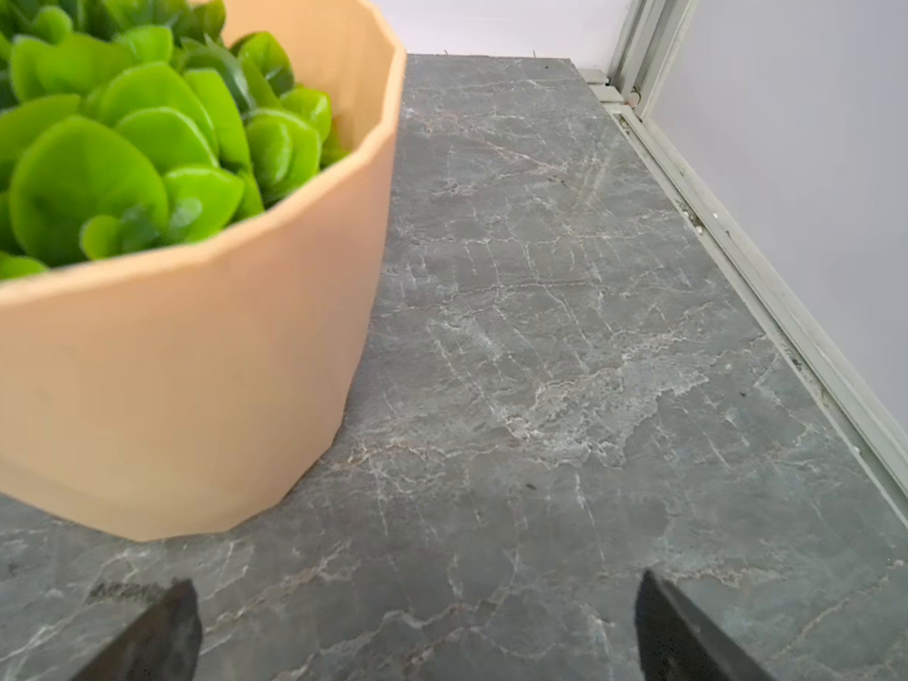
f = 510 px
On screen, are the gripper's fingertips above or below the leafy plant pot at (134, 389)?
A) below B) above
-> A
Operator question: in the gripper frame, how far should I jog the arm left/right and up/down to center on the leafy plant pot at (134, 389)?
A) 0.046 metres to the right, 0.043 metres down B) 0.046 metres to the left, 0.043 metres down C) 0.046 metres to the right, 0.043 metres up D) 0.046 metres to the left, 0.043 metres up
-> D
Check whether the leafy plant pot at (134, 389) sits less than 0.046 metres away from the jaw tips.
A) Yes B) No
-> B
